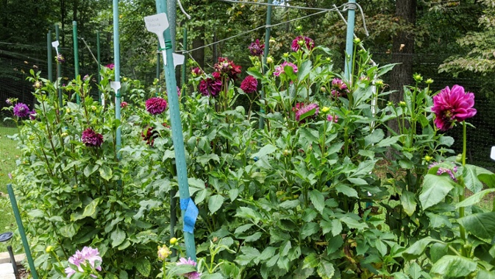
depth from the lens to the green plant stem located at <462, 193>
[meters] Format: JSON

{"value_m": 2.45}

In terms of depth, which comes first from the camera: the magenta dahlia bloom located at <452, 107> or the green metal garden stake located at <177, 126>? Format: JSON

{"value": "magenta dahlia bloom"}

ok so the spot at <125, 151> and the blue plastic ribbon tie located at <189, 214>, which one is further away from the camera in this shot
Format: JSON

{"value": "spot at <125, 151>"}

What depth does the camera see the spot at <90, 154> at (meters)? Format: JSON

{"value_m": 3.82}

